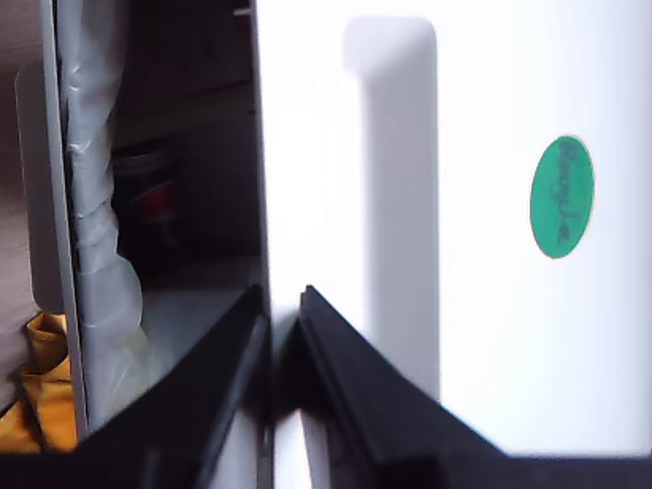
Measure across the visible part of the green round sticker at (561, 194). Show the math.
Real size ≈ 3.6 cm
Opposite edges: (553, 258), (570, 137)
Size in the image = sqrt((570 - 553)^2 + (258 - 137)^2) = 122 px
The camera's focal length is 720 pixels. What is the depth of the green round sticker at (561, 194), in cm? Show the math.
Depth = focal length * real size / size in the image = 720 * 3.6 / 122 = 21.2 cm
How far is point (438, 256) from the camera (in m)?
0.18
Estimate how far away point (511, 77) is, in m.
0.19
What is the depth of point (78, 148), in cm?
24.4
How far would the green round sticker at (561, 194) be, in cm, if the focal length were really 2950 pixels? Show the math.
Depth = focal length * real size / size in the image = 2950 * 3.6 / 122 = 87.0 cm
